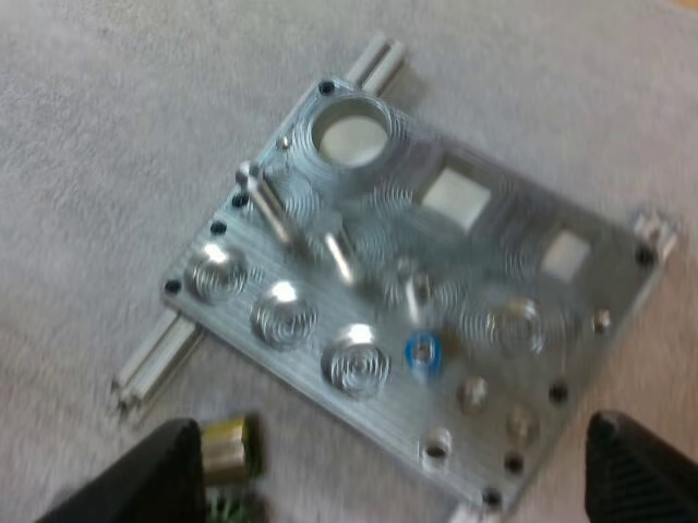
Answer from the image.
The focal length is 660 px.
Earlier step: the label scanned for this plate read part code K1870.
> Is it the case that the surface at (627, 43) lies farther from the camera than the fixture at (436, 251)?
yes
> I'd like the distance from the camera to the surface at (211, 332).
394 mm
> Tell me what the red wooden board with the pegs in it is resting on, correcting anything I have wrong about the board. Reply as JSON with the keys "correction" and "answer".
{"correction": "The board is silver metal, not red wood.", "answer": "It sits over metal rails on a greyish surface."}
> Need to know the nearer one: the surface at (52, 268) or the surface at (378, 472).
the surface at (378, 472)
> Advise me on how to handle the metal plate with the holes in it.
Grip it firmly by its edges and keep it level so the loose-looking pegs don't fall out.
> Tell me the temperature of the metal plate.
I can't tell the plate's temperature from a photo.
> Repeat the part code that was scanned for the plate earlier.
The part code scanned earlier was K1870.
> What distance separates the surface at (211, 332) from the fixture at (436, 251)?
142 mm
